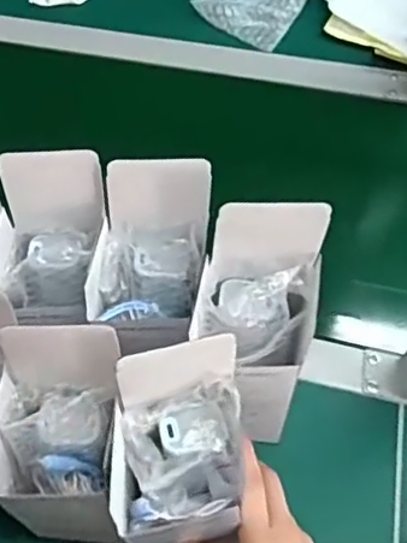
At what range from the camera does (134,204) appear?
0.48 m

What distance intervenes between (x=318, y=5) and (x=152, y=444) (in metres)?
0.61

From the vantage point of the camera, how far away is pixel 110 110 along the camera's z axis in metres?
0.81

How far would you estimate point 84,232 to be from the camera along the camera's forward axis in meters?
0.51

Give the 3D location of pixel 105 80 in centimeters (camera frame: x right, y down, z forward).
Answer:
(-11.5, -22.7, 79.8)

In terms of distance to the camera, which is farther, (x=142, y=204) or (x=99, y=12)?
(x=99, y=12)

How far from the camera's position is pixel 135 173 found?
457 millimetres

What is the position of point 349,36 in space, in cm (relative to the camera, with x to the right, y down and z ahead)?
(17.4, -28.1, 83.5)

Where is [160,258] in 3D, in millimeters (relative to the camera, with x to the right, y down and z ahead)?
(-32, -11, 513)

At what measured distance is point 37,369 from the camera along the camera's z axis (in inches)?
17.88

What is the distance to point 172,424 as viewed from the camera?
442 millimetres

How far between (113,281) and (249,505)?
169mm

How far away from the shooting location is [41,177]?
0.47 metres

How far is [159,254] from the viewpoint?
20.17 inches

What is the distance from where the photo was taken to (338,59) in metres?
0.83

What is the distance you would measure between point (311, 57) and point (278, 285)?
45.6cm

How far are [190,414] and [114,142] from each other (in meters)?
0.48

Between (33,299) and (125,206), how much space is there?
0.10 m

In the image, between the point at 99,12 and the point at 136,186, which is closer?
the point at 136,186

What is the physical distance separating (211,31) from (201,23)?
0.059ft
